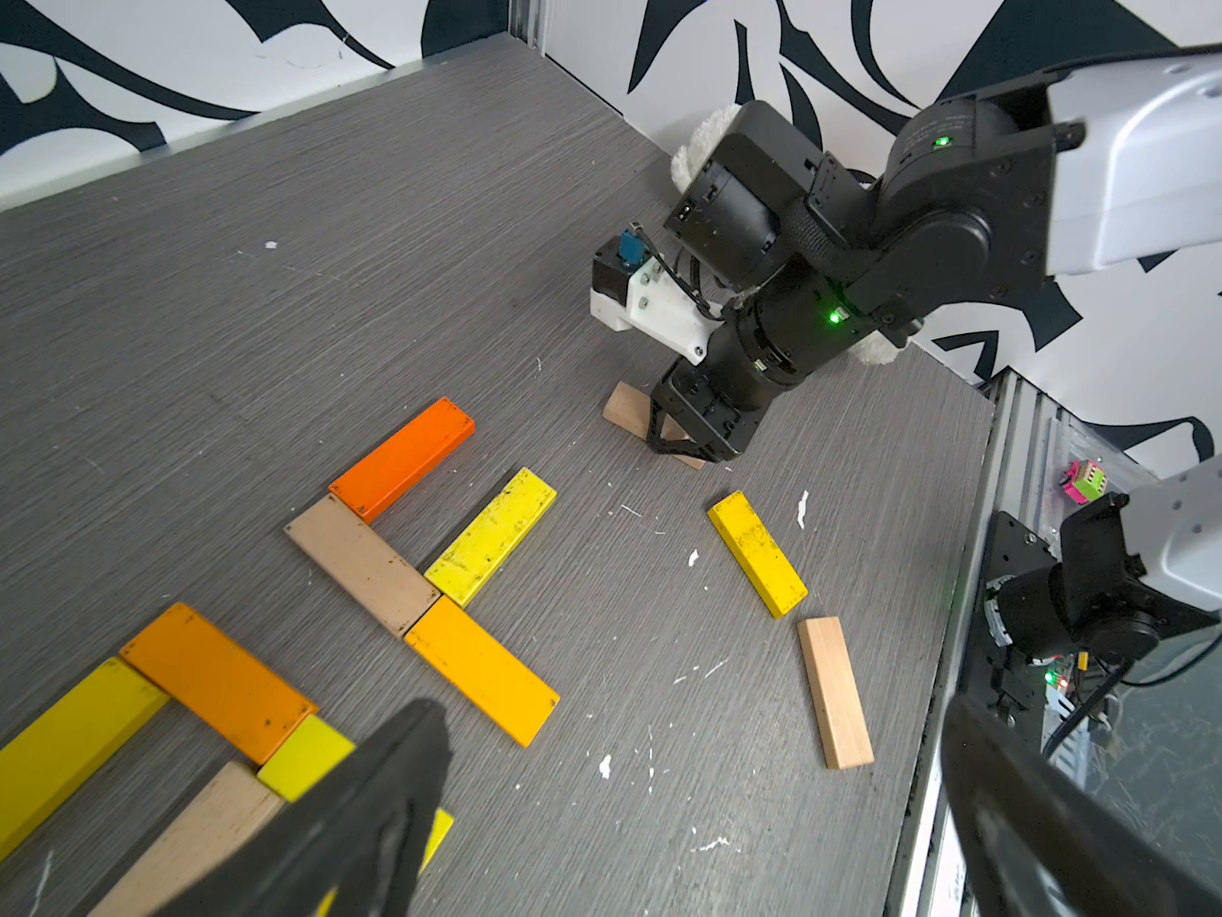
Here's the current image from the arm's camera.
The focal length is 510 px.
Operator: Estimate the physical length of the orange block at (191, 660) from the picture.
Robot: approximately 3.5 inches
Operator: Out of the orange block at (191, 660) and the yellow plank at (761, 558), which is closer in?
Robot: the orange block
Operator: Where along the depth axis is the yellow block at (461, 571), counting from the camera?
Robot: approximately 12.4 inches
